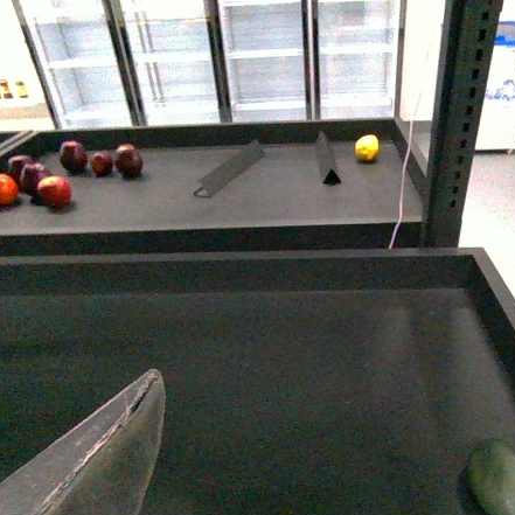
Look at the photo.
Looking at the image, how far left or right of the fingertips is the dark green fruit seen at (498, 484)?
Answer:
6.8 in right, roughly.
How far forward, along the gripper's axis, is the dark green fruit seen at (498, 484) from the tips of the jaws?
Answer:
8.8 in ahead.
